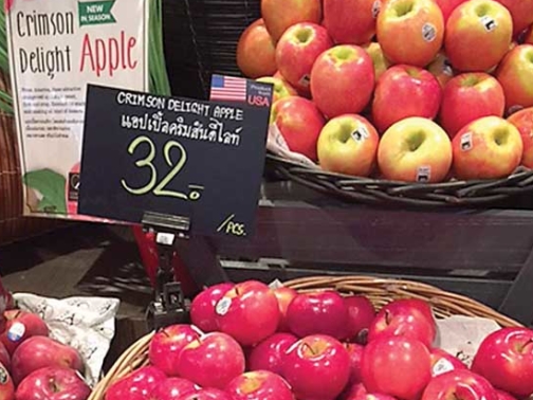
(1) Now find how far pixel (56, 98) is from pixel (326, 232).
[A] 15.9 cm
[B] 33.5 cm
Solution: [B]
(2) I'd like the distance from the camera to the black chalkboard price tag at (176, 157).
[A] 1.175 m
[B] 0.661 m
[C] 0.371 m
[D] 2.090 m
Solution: [A]
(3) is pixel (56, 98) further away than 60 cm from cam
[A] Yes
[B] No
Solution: [A]
